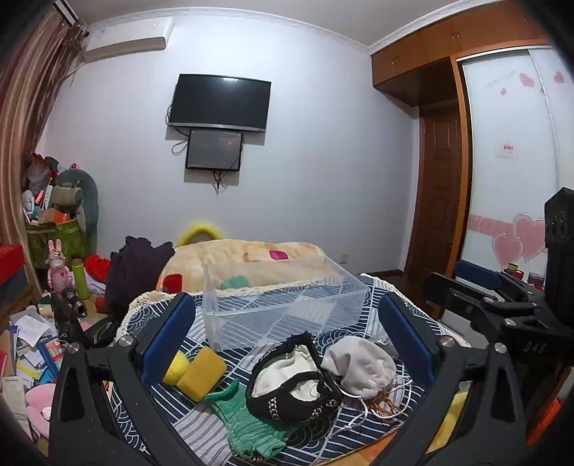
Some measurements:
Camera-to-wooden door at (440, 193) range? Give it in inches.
About 73.4 inches
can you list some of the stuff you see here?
there's a clear bin, a yellow block, a green cloth, a black and cream bag, a pale cloth bag, a pink bunny toy and two wall-mounted screens.
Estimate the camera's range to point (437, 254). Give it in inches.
About 74.9 inches
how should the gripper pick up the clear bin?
pinch one of its side walls near the rim and lift slowly, keeping it level.
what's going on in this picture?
a gripper is reaching toward a bed with a striped cover, where a clear bin and several soft items are laid out in a cluttered bedroom.
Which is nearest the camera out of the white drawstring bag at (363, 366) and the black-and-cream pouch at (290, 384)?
The black-and-cream pouch
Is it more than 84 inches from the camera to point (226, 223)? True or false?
False
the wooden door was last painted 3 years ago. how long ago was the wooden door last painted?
3 years ago
